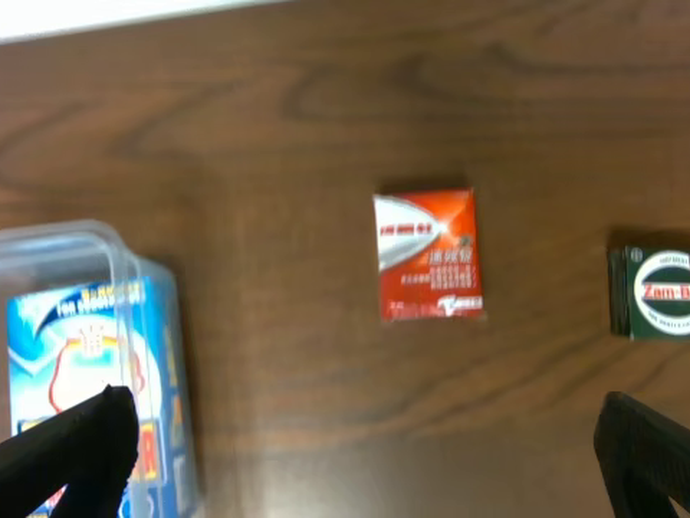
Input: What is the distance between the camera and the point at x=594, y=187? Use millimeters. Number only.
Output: 347
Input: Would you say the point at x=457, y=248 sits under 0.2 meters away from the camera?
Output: nope
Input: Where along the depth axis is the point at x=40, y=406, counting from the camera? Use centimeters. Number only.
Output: 30.9
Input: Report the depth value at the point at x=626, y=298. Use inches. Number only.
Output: 12.4
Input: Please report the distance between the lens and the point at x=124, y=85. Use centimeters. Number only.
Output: 37.8
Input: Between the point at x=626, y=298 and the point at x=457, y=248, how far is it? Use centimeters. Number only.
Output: 12.4
